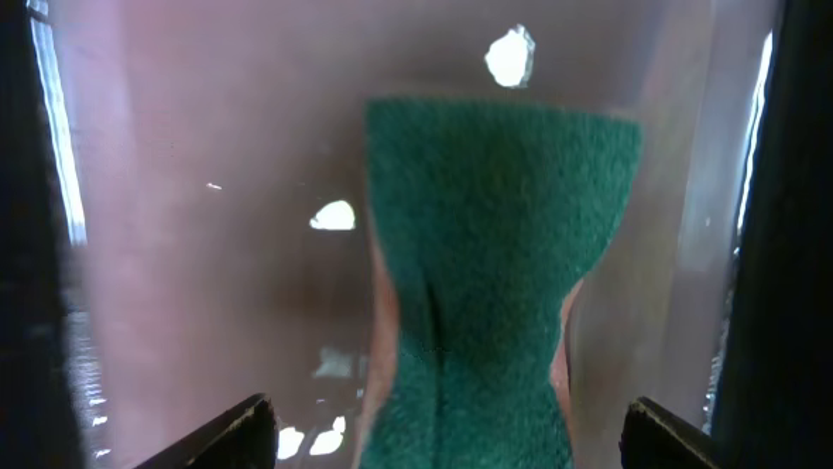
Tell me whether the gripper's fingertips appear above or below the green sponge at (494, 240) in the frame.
below
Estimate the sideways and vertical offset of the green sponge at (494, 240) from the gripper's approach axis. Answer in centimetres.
right 1 / up 4
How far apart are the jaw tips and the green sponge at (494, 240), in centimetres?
4
